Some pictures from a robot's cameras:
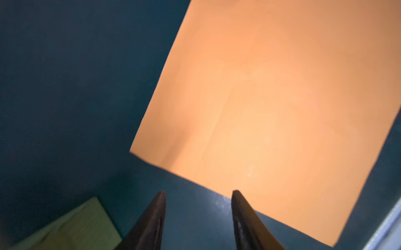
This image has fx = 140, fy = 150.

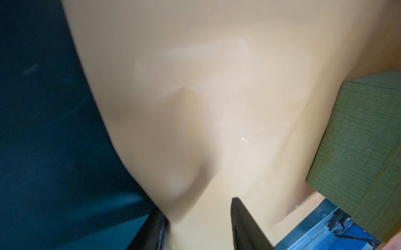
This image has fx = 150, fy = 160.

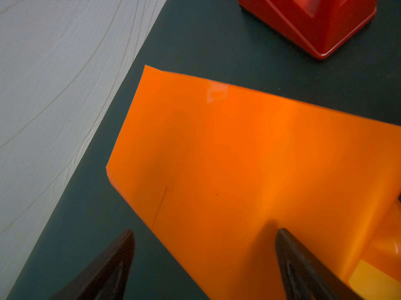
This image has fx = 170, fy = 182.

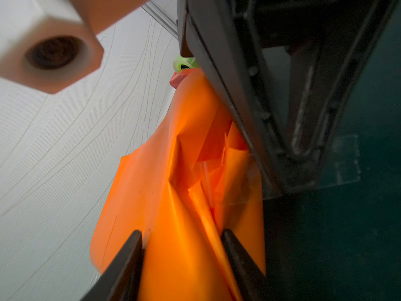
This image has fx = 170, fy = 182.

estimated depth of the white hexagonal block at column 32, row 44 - 1.6 in
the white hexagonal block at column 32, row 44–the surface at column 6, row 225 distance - 20.7 in
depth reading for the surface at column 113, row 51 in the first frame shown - 6.3 in
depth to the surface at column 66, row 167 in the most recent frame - 16.0 in
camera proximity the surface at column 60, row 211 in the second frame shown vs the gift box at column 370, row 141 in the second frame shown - the surface at column 60, row 211 in the second frame shown
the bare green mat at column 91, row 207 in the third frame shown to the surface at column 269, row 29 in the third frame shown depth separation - 3.7 in
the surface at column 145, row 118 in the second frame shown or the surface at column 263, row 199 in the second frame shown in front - the surface at column 145, row 118 in the second frame shown
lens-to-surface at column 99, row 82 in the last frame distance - 18.6 in
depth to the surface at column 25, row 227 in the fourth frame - 13.8 in
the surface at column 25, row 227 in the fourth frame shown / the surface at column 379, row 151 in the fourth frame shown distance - 23.1 in
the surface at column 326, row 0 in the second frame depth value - 3.2 in
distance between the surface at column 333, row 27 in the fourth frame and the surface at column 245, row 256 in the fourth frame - 3.6 in
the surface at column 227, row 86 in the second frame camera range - 2.9 in
